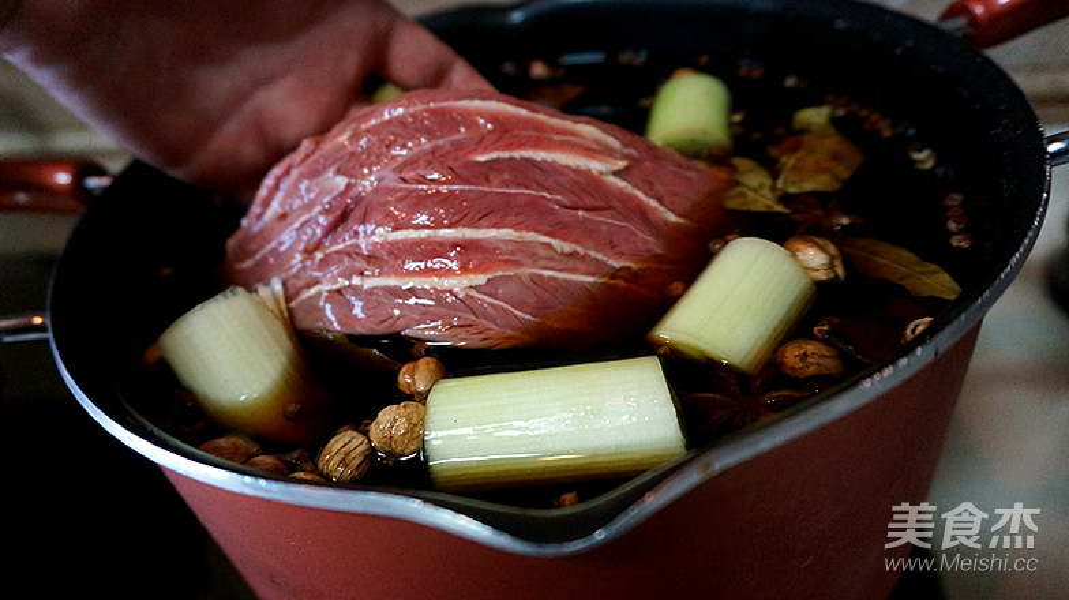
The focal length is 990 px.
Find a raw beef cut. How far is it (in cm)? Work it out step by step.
Position in the image: (480, 225)
Endpoints: (231, 237), (717, 225)
Apparent span = sqrt((717 - 231)^2 + (237 - 225)^2) = 486 px
True span: about 13.2 cm
Depth = focal length * true span / apparent span = 990 * 13.2 / 486 = 26.9 cm
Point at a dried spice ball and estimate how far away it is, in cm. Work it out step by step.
Position in the image: (809, 359)
Endpoints: (775, 356), (844, 366)
Apparent span = sqrt((844 - 775)^2 + (366 - 356)^2) = 70 px
True span: about 1.7 cm
Depth = focal length * true span / apparent span = 990 * 1.7 / 70 = 24.0 cm
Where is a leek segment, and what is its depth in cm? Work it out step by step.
Position in the image: (550, 424)
Endpoints: (424, 438), (675, 411)
Apparent span = sqrt((675 - 424)^2 + (438 - 411)^2) = 252 px
True span: about 5.7 cm
Depth = focal length * true span / apparent span = 990 * 5.7 / 252 = 22.4 cm
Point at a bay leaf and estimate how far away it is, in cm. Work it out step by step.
Position in the image: (897, 267)
Endpoints: (836, 242), (960, 292)
Apparent span = sqrt((960 - 836)^2 + (292 - 242)^2) = 134 px
True span: about 3.6 cm
Depth = focal length * true span / apparent span = 990 * 3.6 / 134 = 26.6 cm
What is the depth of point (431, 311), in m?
0.262
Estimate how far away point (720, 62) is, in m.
0.366
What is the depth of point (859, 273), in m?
0.263
